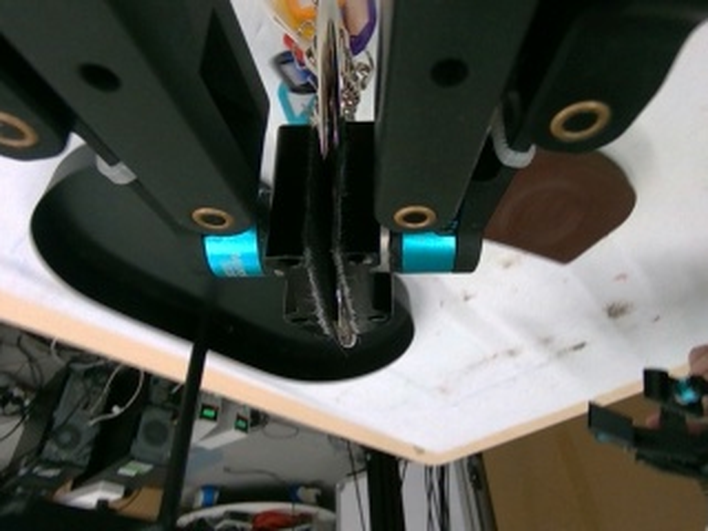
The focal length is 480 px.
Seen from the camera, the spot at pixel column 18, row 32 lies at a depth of 2 inches.
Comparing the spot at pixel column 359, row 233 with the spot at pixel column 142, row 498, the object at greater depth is the spot at pixel column 142, row 498.
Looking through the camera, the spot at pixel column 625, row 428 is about 14 inches away.
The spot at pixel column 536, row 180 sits 11 inches from the camera.
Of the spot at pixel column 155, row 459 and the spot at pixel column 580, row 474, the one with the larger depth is the spot at pixel column 580, row 474.
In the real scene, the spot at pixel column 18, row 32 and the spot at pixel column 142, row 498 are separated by 106 inches, point to point.
